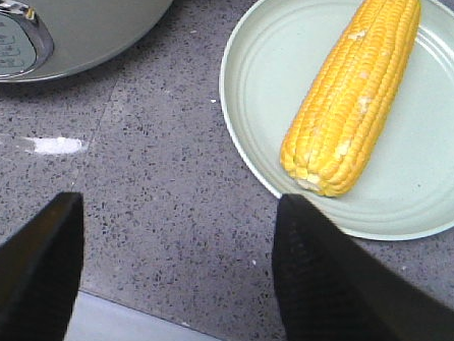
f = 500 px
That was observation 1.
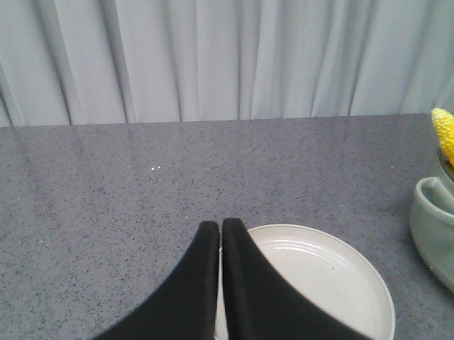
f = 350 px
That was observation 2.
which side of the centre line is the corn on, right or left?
Right.
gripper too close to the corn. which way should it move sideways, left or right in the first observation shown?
Left.
